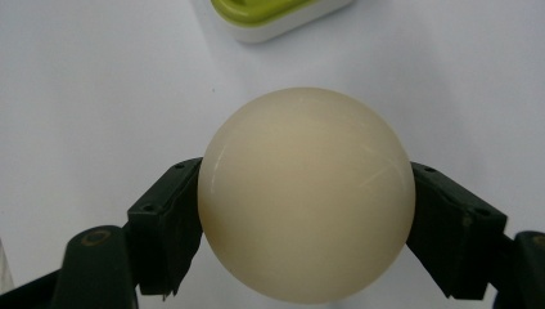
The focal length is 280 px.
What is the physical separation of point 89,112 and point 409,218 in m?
0.195

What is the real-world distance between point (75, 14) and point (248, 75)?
12.6 cm

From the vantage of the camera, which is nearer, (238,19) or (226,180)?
(226,180)

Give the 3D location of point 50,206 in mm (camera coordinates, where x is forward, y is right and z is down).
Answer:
(180, -144, 34)

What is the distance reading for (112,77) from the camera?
0.183 meters

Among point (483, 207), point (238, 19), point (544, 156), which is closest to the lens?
point (483, 207)

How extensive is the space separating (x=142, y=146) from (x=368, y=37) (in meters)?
0.160

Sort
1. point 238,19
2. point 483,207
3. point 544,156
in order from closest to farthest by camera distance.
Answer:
point 483,207 < point 238,19 < point 544,156

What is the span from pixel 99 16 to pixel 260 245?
0.642ft

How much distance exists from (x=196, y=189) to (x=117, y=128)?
0.126 meters

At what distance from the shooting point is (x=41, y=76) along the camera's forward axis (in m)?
0.185

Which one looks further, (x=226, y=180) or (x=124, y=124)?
(x=124, y=124)

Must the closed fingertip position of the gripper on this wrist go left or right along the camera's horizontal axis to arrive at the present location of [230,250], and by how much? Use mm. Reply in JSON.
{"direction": "left", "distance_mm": 21}

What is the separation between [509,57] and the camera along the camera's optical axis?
0.171 m

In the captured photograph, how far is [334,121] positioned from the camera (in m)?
0.075

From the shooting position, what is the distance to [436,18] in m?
0.174

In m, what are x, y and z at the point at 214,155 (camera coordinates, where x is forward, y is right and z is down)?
(0.079, -0.016, 0.000)

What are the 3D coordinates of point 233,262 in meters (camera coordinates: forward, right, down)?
(0.080, -0.011, 0.031)

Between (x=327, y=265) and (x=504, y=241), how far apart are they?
0.042m

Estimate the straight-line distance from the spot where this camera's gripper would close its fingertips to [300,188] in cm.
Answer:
3.9

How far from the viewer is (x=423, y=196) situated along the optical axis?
81 mm

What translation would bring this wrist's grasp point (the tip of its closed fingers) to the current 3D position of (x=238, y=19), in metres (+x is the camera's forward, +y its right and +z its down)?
(0.032, -0.026, -0.076)

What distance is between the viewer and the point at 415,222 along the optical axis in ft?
0.280

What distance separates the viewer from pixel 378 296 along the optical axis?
0.551 ft

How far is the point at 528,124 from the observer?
168mm

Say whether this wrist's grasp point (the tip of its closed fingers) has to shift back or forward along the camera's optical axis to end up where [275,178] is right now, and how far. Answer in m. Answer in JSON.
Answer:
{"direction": "back", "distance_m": 0.038}
